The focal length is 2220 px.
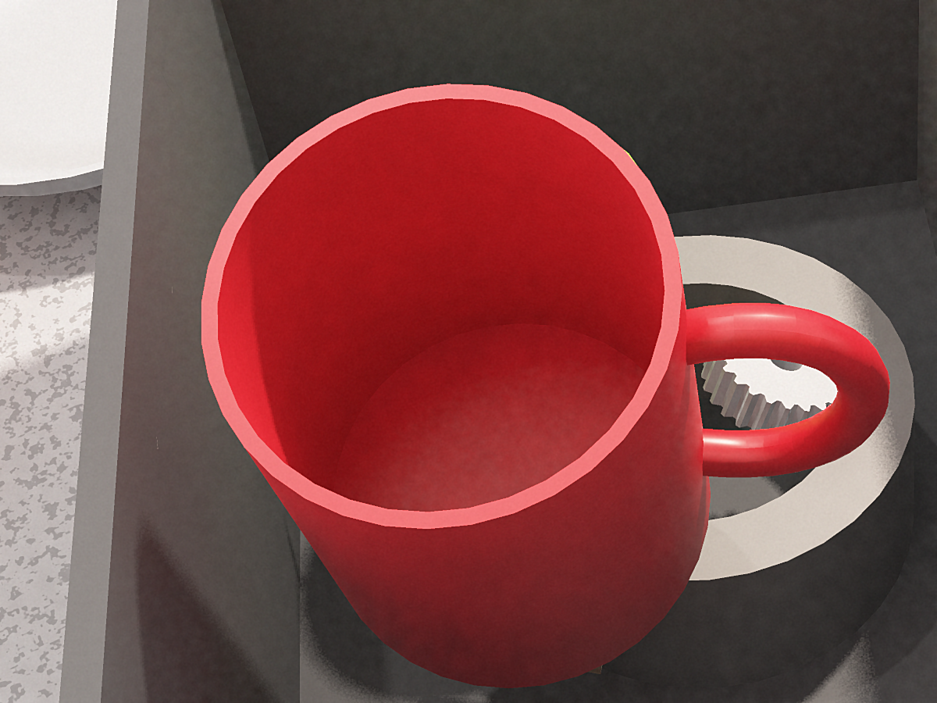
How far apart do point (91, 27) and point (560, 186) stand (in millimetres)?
366

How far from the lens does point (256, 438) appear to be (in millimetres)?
385

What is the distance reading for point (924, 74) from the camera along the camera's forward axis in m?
0.610

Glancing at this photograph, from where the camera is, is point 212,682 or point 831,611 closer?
point 212,682

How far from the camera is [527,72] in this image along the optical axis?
615 mm

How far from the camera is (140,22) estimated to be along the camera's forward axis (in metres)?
0.492

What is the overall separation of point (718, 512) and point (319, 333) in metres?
0.171

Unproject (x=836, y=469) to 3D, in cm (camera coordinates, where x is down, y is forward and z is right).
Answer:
(2.8, 53.3, 8.8)

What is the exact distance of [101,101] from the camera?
728mm

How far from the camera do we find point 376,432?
0.494 metres

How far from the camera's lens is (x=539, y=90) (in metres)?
0.620

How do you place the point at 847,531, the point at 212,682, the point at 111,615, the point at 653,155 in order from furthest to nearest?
the point at 653,155 → the point at 847,531 → the point at 212,682 → the point at 111,615

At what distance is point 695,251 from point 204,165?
5.27 inches

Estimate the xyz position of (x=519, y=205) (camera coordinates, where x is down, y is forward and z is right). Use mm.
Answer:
(-29, 442, 10)

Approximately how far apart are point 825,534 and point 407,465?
0.104 meters

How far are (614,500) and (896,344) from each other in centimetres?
18.3

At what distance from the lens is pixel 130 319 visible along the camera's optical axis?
0.438 meters

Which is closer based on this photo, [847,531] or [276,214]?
[276,214]

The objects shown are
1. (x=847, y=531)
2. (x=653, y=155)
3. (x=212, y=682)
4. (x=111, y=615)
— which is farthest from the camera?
(x=653, y=155)

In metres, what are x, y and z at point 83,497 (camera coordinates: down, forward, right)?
(0.027, 0.408, -0.071)

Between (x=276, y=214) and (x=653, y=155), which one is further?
(x=653, y=155)

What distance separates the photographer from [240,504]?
52.5 centimetres

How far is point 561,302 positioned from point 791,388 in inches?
3.02
